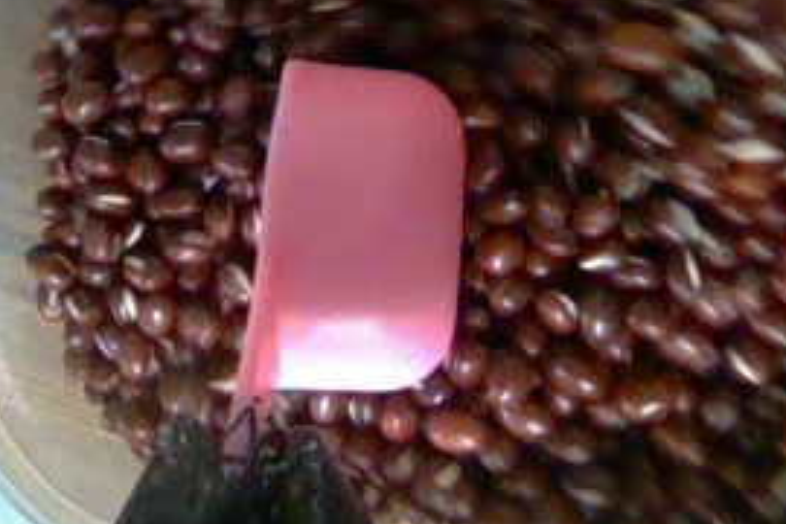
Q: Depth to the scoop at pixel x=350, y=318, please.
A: Roughly 116 millimeters
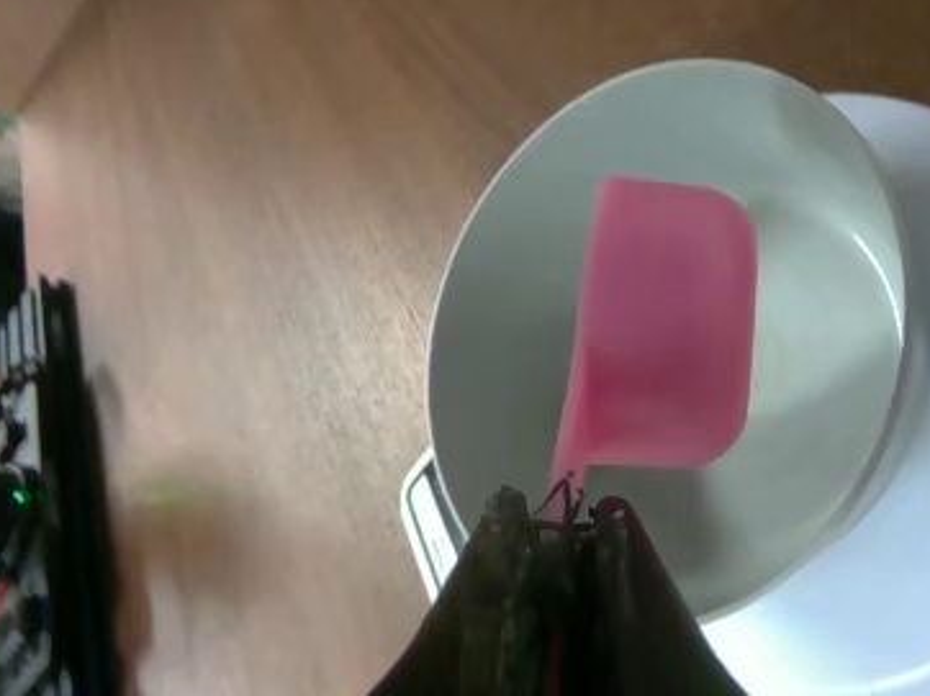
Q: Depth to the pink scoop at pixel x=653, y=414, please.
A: Roughly 133 millimeters
